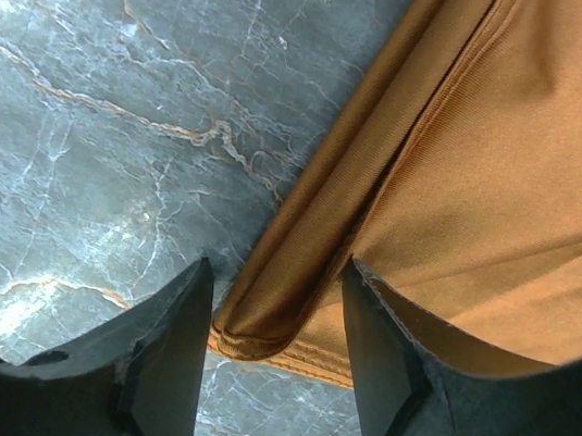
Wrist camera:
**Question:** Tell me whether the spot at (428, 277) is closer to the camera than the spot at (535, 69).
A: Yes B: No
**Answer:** B

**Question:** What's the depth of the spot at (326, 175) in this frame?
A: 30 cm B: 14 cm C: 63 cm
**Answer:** B

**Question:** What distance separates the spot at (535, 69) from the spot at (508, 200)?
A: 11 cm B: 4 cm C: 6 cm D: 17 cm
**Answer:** B

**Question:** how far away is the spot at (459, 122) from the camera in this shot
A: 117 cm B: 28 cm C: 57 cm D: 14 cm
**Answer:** D

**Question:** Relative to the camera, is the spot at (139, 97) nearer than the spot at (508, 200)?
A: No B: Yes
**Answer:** B

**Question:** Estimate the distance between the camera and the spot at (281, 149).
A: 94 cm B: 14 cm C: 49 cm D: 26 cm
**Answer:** B

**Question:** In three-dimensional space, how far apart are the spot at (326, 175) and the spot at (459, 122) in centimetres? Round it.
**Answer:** 4 cm

